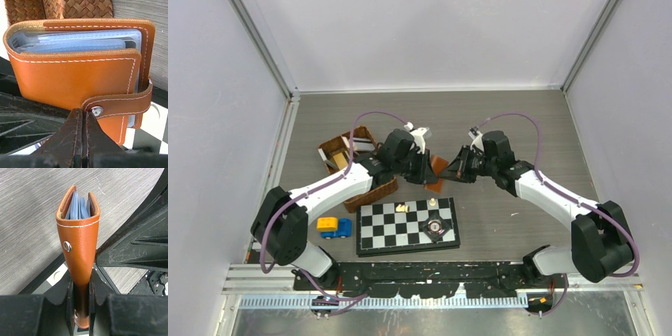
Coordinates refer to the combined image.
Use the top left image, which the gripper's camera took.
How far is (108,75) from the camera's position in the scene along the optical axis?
0.13m

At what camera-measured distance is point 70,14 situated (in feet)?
0.90

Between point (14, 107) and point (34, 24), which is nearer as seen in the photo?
point (34, 24)

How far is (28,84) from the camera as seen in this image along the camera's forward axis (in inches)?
5.42

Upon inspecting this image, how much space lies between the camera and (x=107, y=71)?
0.410 ft

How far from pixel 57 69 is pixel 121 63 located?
0.111ft

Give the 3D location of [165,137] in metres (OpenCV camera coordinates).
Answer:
(0.081, 0.053, 0.231)

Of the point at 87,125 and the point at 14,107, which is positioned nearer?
the point at 87,125

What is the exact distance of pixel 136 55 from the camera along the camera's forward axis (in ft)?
0.38

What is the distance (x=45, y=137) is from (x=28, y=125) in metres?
0.02

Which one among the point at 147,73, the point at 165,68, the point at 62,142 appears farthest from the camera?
the point at 165,68

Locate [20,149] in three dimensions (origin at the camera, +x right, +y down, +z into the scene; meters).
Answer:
(-0.048, 0.049, 0.177)

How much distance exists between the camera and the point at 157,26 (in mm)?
258

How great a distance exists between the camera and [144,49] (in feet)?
0.41

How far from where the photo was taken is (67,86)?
0.14m

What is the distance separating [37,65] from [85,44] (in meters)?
0.03
